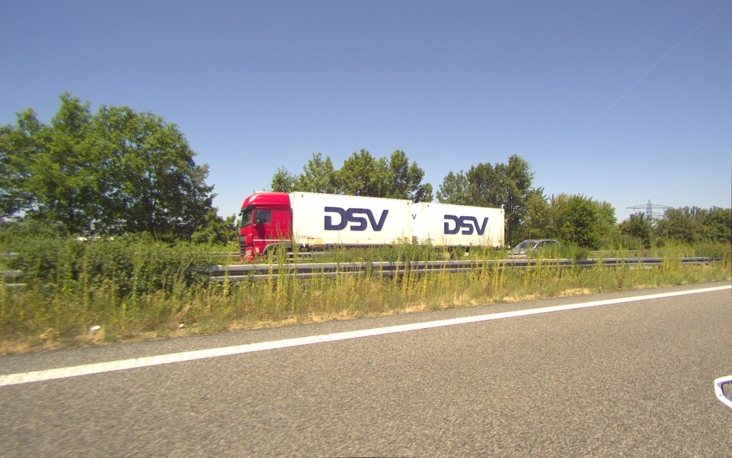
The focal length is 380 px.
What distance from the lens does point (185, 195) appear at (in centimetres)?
2723

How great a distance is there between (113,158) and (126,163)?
0.79 m

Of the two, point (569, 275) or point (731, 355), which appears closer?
point (731, 355)

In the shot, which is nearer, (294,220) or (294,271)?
(294,271)

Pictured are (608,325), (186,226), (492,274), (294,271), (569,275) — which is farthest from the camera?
(186,226)

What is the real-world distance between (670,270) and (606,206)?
61.3m

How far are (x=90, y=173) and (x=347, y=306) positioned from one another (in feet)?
79.6

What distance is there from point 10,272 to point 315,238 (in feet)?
50.3

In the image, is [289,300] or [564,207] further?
[564,207]

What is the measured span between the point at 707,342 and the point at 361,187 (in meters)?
31.7

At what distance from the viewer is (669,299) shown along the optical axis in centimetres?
915

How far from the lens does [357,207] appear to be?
21942mm

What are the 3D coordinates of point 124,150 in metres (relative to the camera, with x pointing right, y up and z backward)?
(-15.44, 4.93, -23.76)

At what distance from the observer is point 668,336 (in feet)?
18.8

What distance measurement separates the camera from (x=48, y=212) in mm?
23183

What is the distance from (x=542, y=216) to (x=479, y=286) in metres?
45.0

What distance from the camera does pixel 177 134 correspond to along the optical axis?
27.9 metres

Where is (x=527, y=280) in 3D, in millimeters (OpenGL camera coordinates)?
(4541, -1346, -10718)

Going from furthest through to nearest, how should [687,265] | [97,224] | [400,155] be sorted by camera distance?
[400,155] > [97,224] > [687,265]

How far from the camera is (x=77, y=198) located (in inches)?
966

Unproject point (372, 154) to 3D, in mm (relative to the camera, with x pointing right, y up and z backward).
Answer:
(329, 7226, -36674)

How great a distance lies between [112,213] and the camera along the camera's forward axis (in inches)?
994

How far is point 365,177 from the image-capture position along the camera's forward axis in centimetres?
3467
